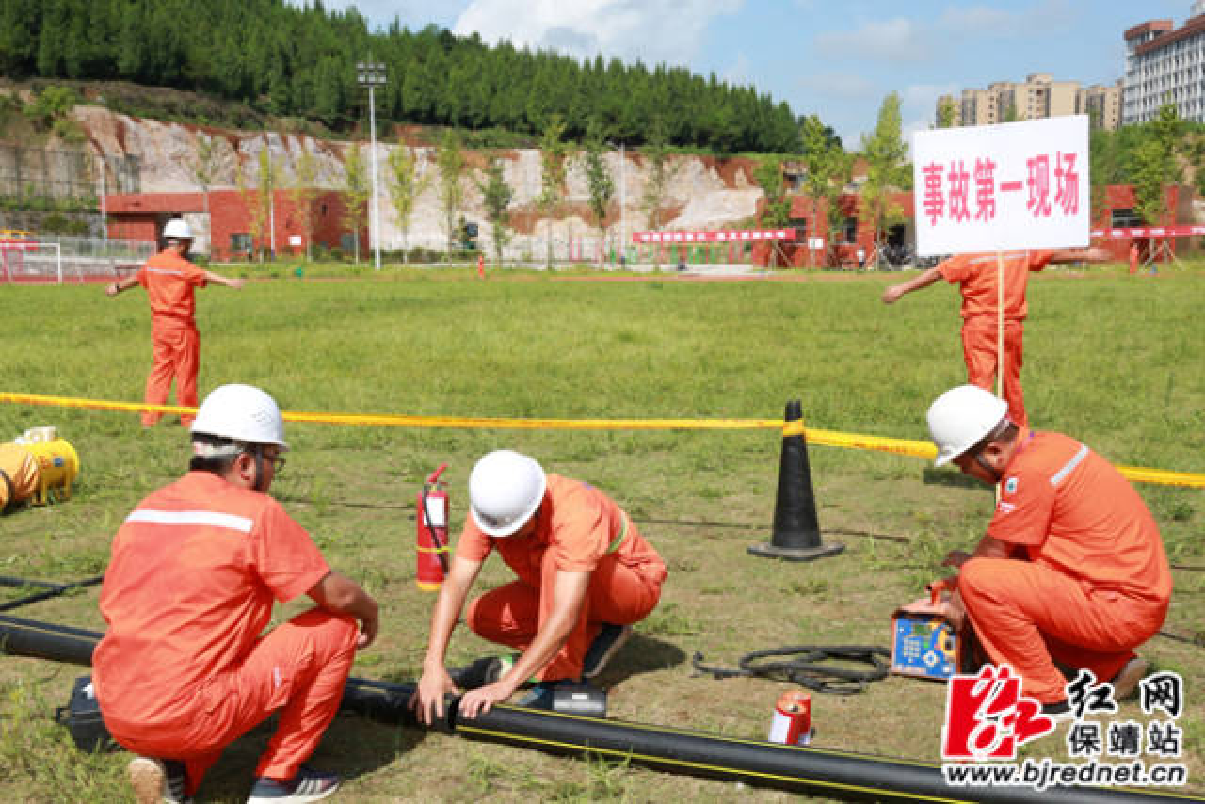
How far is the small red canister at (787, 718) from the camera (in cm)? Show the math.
Endpoints: (791, 690), (791, 745)
True size ≈ 19.9 cm
Size in pixels = 745 - 690 = 55 px
Focal length ≈ 1030 px
Depth = focal length * true size / size in pixels = 1030 * 19.9 / 55 = 372.7 cm
